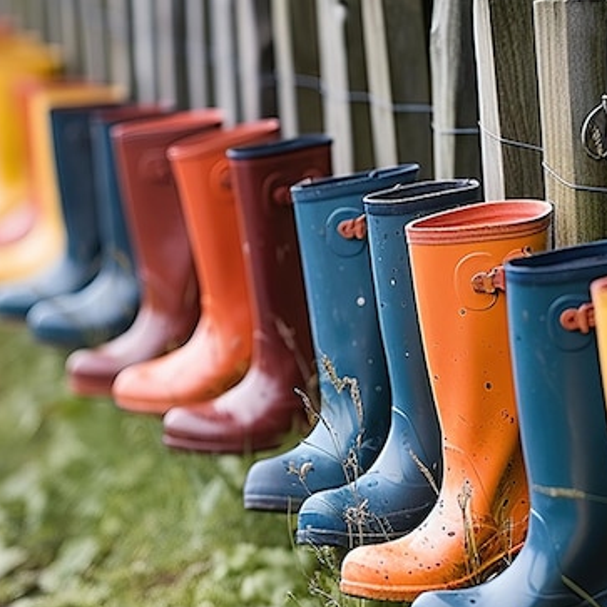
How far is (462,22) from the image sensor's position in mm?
5985

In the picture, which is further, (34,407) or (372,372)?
(34,407)

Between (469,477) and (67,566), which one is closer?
(469,477)

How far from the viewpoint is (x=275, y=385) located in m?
6.55

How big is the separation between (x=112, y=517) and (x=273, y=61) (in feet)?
3.61

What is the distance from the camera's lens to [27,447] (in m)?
9.59

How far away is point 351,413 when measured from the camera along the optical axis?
5.85 m

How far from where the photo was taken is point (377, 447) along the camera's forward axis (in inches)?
229

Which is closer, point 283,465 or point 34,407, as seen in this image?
point 283,465

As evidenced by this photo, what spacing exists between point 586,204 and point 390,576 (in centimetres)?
62

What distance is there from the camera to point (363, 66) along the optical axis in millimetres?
7023

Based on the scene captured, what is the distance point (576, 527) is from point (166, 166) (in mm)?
2737

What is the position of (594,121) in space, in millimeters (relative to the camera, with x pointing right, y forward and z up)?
(414, 5182, 259)

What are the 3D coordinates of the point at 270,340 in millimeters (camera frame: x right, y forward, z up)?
(-60, 6545, -66)

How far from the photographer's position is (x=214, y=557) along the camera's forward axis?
722 cm

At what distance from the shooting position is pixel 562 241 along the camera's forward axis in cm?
538

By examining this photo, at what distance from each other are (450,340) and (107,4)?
5.72 metres

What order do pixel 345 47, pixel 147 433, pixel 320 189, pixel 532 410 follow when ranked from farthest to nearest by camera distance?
1. pixel 147 433
2. pixel 345 47
3. pixel 320 189
4. pixel 532 410

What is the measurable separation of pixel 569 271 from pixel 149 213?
114 inches

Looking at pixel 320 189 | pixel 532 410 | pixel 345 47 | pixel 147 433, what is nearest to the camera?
pixel 532 410

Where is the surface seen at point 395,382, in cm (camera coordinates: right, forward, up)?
(14, 552, -12)

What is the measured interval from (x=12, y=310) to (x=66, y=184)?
44 cm

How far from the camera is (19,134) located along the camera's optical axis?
10.7 meters
